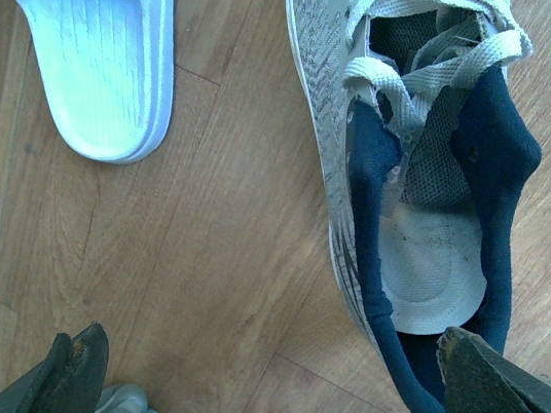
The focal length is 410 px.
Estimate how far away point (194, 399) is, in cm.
32.0
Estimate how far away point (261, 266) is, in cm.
26.9
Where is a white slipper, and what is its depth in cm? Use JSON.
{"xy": [111, 71], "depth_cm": 24.5}
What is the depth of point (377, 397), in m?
0.27
